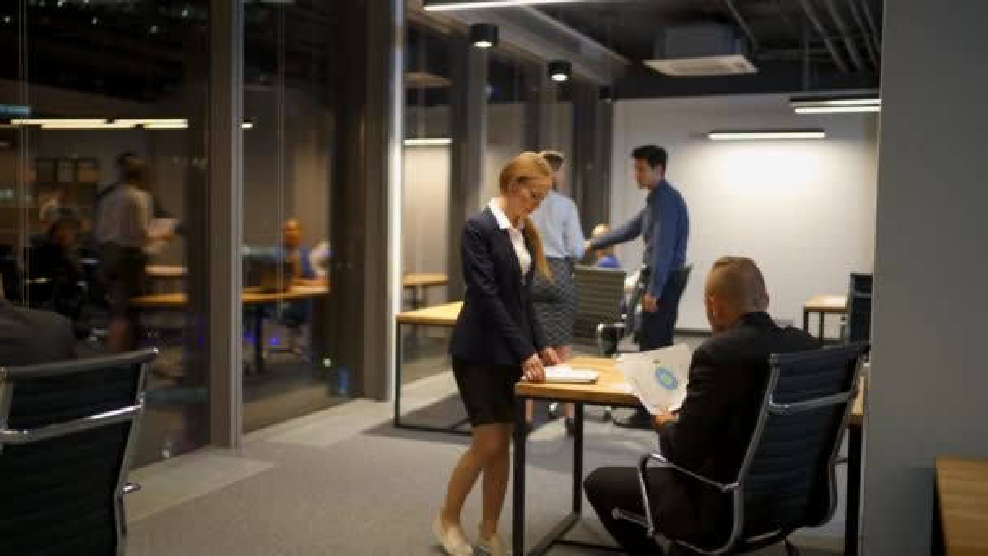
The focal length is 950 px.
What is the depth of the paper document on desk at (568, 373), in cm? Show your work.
Endpoints: (545, 373), (598, 374)
Physical span ≈ 19.0 cm
Span in the image = sqrt((598 - 545)^2 + (374 - 373)^2) = 53 px
Depth = focal length * physical span / span in the image = 950 * 19.0 / 53 = 340.6 cm
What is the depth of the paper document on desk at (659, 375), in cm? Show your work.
Endpoints: (617, 359), (692, 359)
Physical span ≈ 24.0 cm
Span in the image = 692 - 617 = 75 px
Depth = focal length * physical span / span in the image = 950 * 24.0 / 75 = 304.0 cm
